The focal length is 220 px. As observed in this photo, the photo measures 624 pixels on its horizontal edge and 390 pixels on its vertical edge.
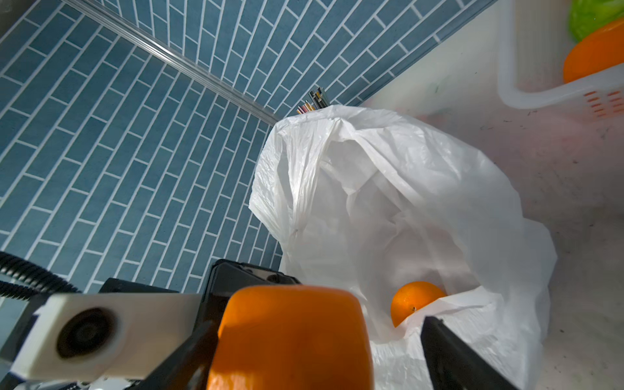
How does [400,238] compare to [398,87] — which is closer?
[400,238]

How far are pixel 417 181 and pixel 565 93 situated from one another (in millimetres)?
134

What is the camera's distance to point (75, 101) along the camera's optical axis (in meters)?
0.58

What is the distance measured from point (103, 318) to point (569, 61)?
0.42m

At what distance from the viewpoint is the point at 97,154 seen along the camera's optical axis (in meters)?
0.59

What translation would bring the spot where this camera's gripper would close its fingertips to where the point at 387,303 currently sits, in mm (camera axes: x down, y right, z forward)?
(99, 114, 261)

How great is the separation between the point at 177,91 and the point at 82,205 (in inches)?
15.99

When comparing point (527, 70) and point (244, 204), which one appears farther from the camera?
point (244, 204)

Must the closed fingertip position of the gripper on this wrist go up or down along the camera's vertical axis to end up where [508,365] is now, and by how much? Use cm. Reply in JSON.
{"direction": "down", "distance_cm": 6.7}

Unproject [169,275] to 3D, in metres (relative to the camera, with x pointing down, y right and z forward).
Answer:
(0.194, -0.429, 0.635)

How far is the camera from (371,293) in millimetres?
372

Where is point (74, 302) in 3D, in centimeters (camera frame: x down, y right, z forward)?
(3.8, -10.1, 9.1)

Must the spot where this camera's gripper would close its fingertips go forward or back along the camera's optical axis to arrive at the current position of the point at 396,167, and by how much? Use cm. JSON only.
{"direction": "forward", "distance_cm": 9.0}

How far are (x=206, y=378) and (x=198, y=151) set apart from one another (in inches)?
29.99

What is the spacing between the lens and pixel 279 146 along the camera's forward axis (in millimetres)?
274

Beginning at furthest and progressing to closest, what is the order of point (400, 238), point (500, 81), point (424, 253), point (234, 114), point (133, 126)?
point (234, 114)
point (133, 126)
point (400, 238)
point (424, 253)
point (500, 81)

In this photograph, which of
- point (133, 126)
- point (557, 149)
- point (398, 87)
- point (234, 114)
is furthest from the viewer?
point (234, 114)

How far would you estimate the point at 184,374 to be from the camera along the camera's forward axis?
0.07 m

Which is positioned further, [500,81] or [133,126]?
[133,126]

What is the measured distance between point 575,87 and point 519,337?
18.8 cm

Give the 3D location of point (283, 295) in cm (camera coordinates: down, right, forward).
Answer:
(3.3, -1.3, 8.4)

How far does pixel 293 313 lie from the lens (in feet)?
0.26

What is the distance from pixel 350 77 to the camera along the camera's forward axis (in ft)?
2.10

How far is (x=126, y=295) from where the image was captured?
0.11m

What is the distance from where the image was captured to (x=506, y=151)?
0.957 ft

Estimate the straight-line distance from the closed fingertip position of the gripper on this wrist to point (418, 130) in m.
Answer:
0.15

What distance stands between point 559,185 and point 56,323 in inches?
15.76
